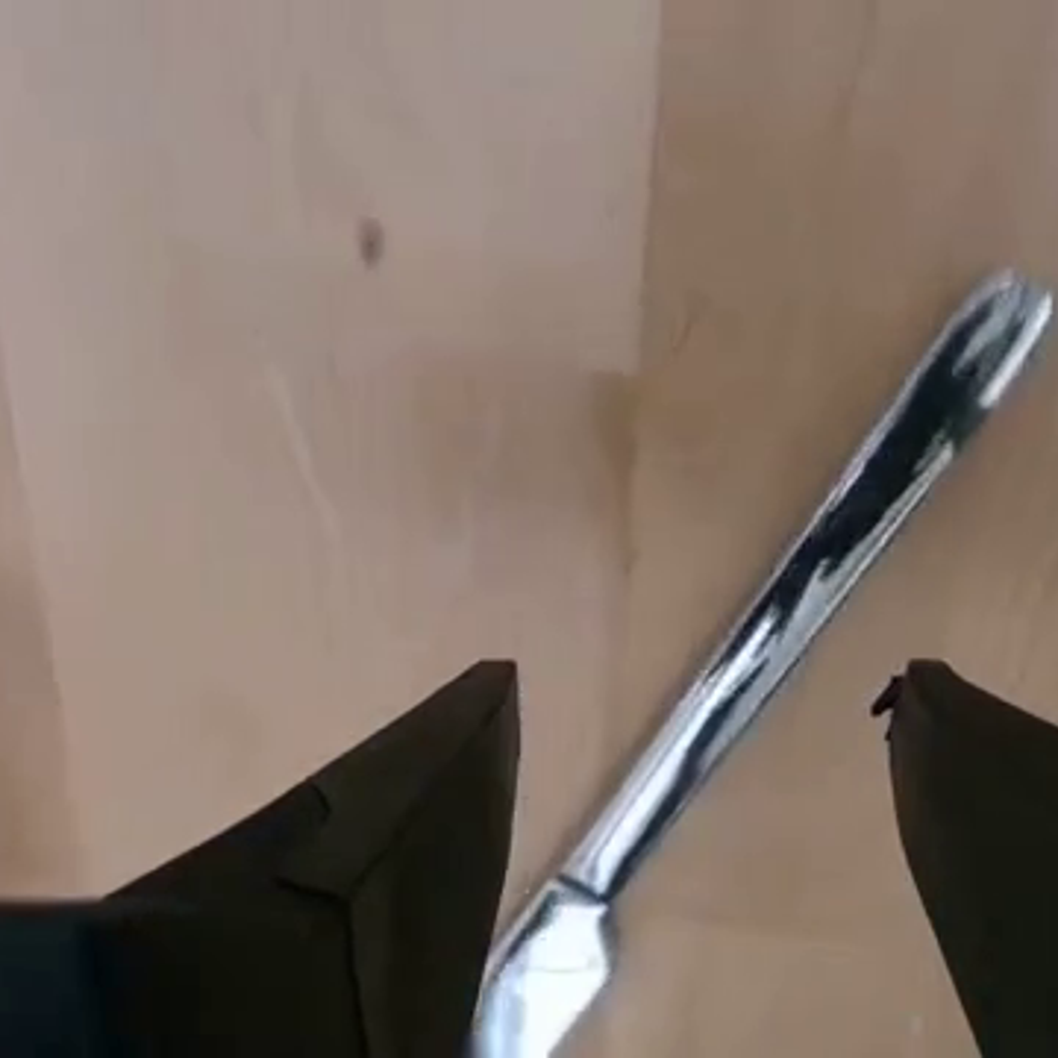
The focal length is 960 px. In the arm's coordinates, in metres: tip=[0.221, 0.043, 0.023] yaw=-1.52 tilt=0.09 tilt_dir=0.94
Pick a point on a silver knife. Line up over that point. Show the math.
Silver knife: at (827, 559)
Going straight down, the gripper lands at: (716, 602)
Offset right in the picture ≈ 0.015 m
Offset up in the picture ≈ 0.007 m
Picture right, in the arm's axes = (cos(yaw), sin(yaw)) = (cos(-1.52), sin(-1.52)) = (0.051, -0.999)
Picture up, in the arm's axes = (-sin(yaw), cos(yaw)) = (0.999, 0.051)
Move = offset right × picture right + offset up × picture up = 0.015 × (0.051, -0.999) + 0.007 × (0.999, 0.051) = (0.008, -0.015) m
Goal = tip + move = (0.221, 0.043) + (0.008, -0.015) = (0.229, 0.028) m
Length of the move = √(0.008² + (-0.015)²) = 0.017 m
Lined up already (within 0.02 m)? 0.017 < 0.02, so yes
